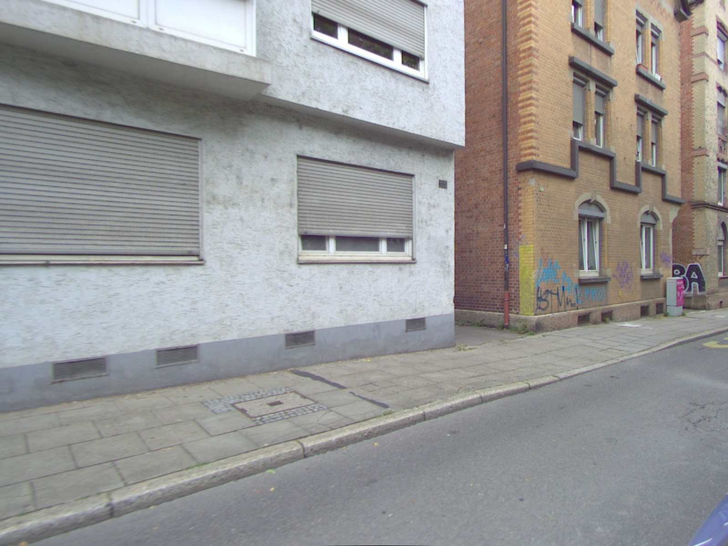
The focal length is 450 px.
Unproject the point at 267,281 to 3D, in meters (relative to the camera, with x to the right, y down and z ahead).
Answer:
(-1.36, 0.12, 6.45)

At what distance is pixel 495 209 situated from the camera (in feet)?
38.3

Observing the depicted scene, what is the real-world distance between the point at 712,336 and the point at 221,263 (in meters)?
12.1

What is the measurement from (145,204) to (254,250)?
57.3 inches

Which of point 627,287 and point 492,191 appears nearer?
point 492,191

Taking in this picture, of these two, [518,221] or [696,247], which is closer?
[518,221]

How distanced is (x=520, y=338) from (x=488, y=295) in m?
2.08

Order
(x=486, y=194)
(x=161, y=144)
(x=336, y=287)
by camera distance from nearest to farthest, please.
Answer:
(x=161, y=144), (x=336, y=287), (x=486, y=194)

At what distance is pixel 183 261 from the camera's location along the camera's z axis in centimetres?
570

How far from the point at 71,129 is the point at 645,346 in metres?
10.4

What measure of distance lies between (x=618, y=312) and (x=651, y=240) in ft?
14.6

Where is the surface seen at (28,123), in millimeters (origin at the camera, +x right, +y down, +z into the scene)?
(-3464, -1494, 4789)

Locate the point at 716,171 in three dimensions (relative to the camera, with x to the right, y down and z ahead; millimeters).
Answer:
(15652, -4344, 19444)

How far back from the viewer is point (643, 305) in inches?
571

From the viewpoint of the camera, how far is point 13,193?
186 inches

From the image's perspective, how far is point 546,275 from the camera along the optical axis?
11.1 m

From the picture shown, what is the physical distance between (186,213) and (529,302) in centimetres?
828

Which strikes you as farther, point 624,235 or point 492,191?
point 624,235

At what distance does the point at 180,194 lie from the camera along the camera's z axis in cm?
570

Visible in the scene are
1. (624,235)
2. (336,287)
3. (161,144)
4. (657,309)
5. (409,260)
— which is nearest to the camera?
(161,144)

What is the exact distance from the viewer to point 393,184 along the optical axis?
7.93 metres

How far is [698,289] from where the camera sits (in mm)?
19297

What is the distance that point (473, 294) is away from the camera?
12.3 m
